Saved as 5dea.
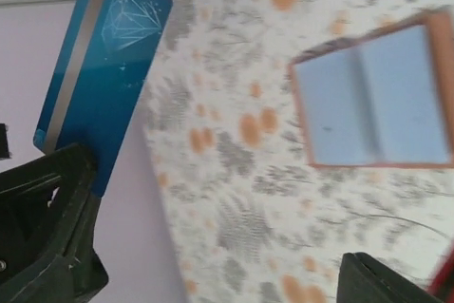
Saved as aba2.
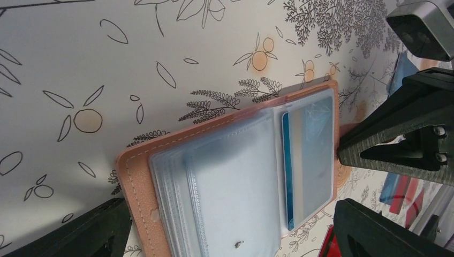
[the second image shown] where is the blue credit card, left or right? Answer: right
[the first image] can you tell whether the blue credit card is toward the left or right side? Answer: left
